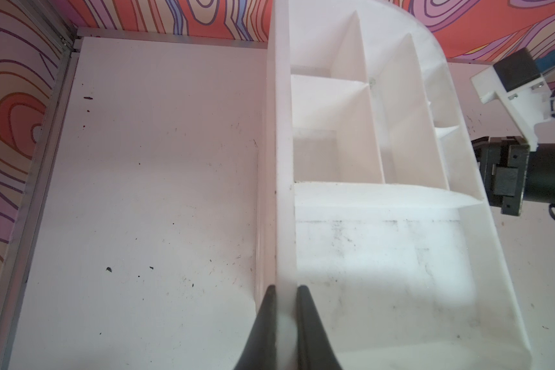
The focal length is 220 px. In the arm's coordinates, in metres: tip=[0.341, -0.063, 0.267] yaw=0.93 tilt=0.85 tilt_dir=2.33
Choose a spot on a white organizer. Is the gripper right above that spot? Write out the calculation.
White organizer: at (376, 227)
Where the gripper would land: (286, 298)
Gap right in the image ≈ 0.079 m
Gap up in the image ≈ 0.039 m
Image right, in the arm's axes = (cos(yaw), sin(yaw)) = (cos(0.93), sin(0.93)) = (0.598, 0.802)
Image up, in the arm's axes = (-sin(yaw), cos(yaw)) = (-0.802, 0.598)
Move = gap right × image right + gap up × image up = 0.079 × (0.598, 0.802) + 0.039 × (-0.802, 0.598) = (0.016, 0.087) m
Goal = tip + move = (0.341, -0.063) + (0.016, 0.087) = (0.357, 0.024) m
Length of the move = √(0.016² + 0.087²) = 0.088 m
Lined up (within 0.02 m)? 0.088 ≥ 0.02, so no
